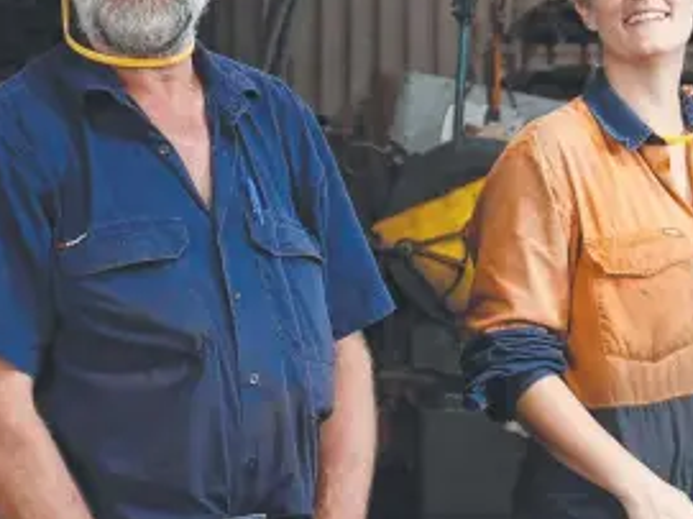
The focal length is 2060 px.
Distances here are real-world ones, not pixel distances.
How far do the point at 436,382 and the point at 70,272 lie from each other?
2.27 meters

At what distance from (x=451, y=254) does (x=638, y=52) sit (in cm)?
172

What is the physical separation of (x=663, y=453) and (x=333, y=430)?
568 millimetres

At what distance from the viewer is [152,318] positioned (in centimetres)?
181

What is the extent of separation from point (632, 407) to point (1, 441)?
33.7 inches

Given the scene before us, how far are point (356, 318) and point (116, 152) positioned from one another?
291mm

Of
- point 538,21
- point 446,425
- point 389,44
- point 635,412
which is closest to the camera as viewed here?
point 635,412

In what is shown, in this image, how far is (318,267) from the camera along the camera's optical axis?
1.94 metres

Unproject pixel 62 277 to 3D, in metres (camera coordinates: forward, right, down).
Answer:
(1.82, -0.25, 0.02)

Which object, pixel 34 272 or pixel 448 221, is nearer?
pixel 34 272

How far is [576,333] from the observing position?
2395mm

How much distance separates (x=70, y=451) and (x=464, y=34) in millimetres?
2796

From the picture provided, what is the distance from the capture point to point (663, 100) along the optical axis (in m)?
2.47

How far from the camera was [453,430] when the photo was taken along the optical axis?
3592 millimetres

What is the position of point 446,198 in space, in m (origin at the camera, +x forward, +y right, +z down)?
(4.17, 0.20, -0.12)

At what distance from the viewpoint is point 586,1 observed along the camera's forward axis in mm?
2462

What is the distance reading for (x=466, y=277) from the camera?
4.08 m

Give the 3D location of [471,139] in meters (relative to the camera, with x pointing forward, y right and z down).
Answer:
(4.30, 0.26, -0.25)

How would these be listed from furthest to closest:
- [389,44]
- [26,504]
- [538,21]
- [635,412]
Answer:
[389,44]
[538,21]
[635,412]
[26,504]

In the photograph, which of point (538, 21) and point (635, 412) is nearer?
point (635, 412)

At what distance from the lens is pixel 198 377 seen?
5.96 feet

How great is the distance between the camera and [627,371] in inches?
93.4
